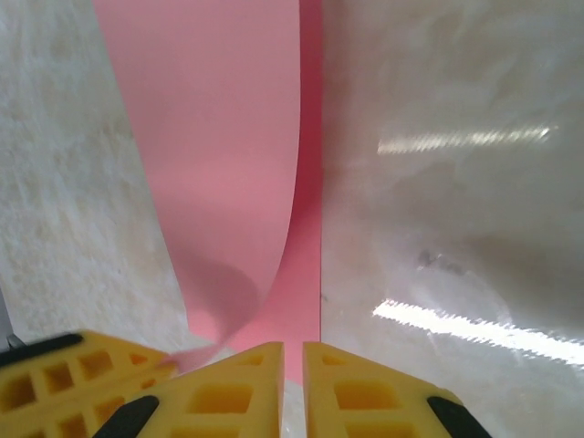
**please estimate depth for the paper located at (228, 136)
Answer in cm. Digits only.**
15.5

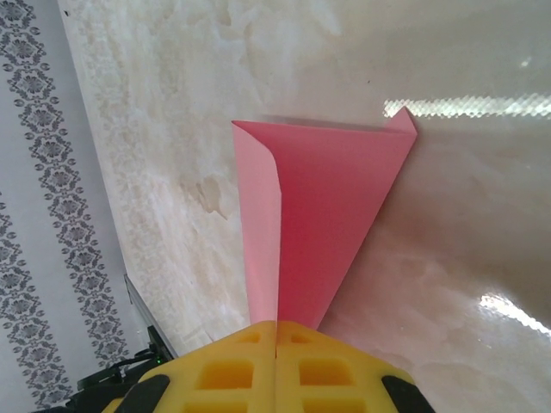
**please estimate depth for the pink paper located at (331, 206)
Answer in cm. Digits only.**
9.5

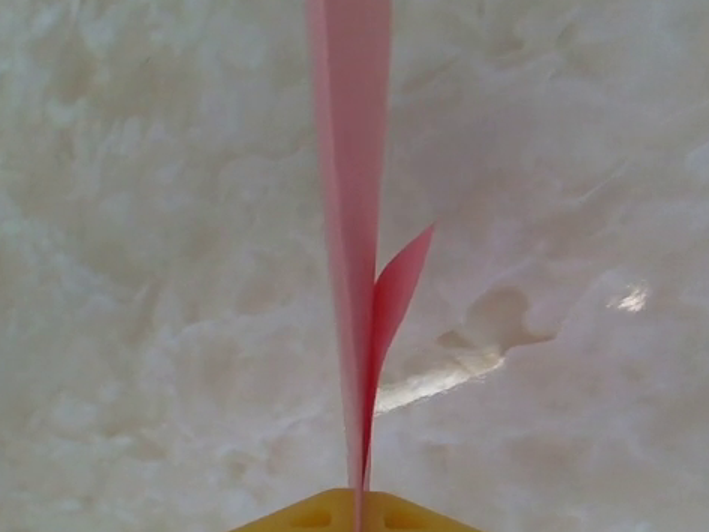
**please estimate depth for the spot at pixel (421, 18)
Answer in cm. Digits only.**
24.4

